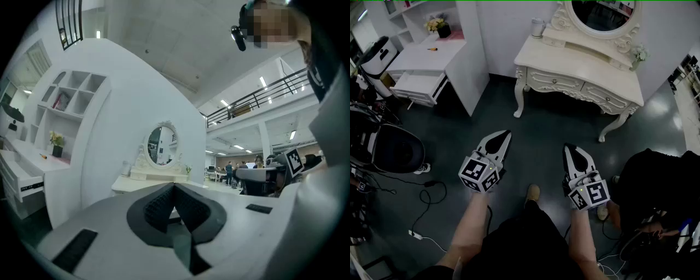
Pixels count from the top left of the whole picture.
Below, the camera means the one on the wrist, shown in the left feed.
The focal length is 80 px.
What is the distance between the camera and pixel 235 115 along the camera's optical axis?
328.5 centimetres

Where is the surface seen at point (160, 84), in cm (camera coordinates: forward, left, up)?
(142.0, 28.7, 107.2)

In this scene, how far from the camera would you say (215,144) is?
5.17 meters

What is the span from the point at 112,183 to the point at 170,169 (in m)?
0.77

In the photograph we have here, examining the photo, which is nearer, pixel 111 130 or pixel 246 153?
pixel 111 130

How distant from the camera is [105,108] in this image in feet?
2.95

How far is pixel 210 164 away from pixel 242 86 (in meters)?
5.69

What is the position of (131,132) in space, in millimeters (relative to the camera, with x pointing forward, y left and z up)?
(1030, 580, 90)

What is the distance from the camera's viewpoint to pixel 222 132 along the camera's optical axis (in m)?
3.59

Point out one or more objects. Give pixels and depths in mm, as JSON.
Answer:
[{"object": "table", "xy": [134, 185], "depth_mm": 631}]

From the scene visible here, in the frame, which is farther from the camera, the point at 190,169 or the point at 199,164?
the point at 199,164

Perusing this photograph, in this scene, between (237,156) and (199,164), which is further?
(237,156)

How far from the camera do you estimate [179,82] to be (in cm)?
448.9

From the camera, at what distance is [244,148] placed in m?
5.38

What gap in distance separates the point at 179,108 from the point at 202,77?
4.33 m

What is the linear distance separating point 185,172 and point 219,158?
20.881 feet

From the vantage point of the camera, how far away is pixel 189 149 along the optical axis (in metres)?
1.42

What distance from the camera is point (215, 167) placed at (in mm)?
6236
